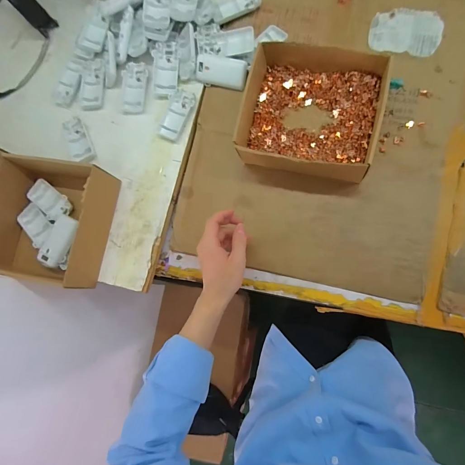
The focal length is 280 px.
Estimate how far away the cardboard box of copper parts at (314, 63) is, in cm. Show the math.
Endpoints: (243, 96), (382, 120)
Actual size ≈ 23.1 cm
Apparent size = √((382 - 243)² + (120 - 96)²) = 141 px
Distance from the camera = focal length · actual size / apparent size = 280 · 23.1 / 141 = 45.9 cm
